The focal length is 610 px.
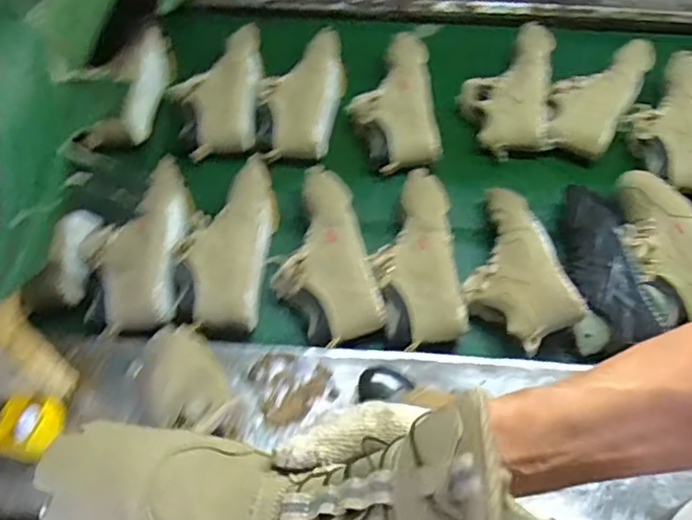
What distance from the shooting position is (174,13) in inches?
46.43

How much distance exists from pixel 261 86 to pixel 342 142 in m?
0.18

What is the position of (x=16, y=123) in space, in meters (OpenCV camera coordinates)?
(-0.329, -0.136, 0.596)

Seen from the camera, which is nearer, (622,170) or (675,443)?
(675,443)

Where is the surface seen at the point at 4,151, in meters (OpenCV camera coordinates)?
(-0.335, -0.106, 0.586)

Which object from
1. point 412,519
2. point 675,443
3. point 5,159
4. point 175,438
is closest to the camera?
point 412,519

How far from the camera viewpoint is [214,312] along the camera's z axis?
2.801ft

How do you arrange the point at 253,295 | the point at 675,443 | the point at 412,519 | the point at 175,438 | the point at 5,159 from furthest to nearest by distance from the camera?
the point at 253,295 → the point at 5,159 → the point at 675,443 → the point at 175,438 → the point at 412,519

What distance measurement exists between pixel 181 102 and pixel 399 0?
0.52 metres

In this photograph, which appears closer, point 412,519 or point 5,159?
point 412,519

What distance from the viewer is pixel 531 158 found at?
1.08m

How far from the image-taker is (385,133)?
1058mm

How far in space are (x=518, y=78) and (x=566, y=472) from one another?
0.84m

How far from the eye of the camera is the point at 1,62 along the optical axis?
60.9cm

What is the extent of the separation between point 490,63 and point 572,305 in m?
0.62

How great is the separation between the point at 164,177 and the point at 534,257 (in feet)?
1.90

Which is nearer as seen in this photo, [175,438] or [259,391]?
[175,438]

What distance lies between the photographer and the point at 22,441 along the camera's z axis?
704 millimetres

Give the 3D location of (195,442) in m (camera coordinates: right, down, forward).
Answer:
(-0.086, 0.104, 0.344)

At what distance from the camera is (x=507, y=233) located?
932 mm

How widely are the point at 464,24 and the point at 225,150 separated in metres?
0.56

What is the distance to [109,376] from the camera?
2.673ft

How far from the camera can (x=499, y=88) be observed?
3.539 feet
